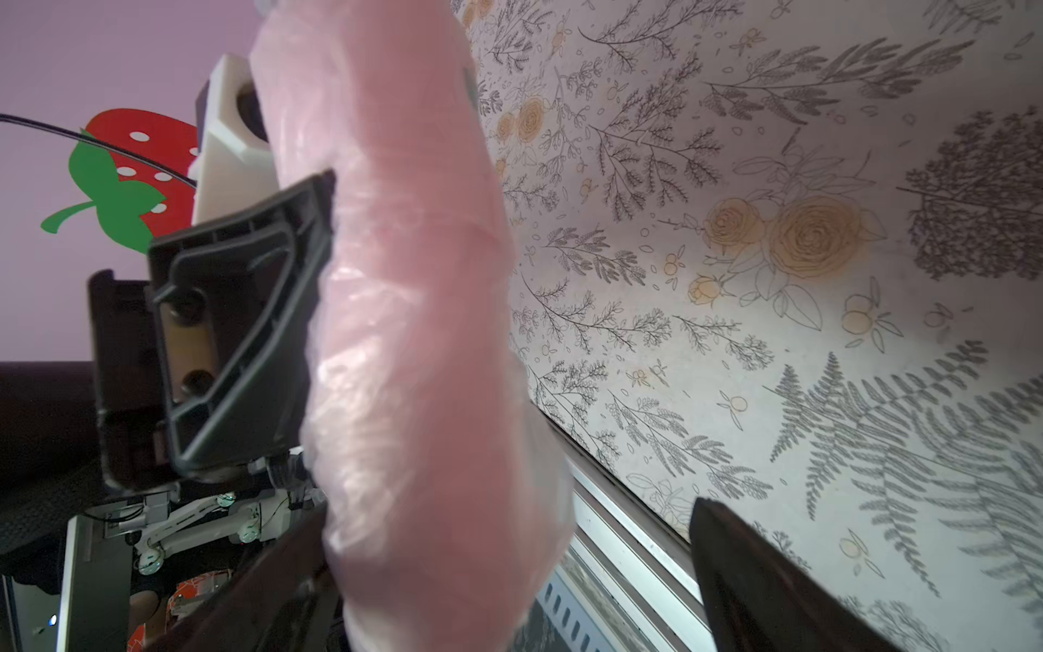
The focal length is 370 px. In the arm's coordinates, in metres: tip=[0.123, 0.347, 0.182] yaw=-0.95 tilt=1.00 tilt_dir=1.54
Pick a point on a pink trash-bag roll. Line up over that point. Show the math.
Pink trash-bag roll: at (334, 82)
Where the gripper would land: (757, 433)
Error right in the picture ≈ -0.002 m
Error up in the picture ≈ 0.094 m
Picture right, in the arm's axes = (cos(yaw), sin(yaw)) = (cos(-0.95), sin(-0.95)) = (0.582, -0.813)
Picture up, in the arm's axes = (-sin(yaw), cos(yaw)) = (0.813, 0.582)
Move = error right × picture right + error up × picture up = -0.002 × (0.582, -0.813) + 0.094 × (0.813, 0.582) = (0.075, 0.056) m
Goal = tip + move = (0.123, 0.347) + (0.075, 0.056) = (0.198, 0.403) m
Distance to move = √(0.075² + 0.056²) = 0.094 m
Already lined up (within 0.02 m)? 0.094 ≥ 0.02, so no
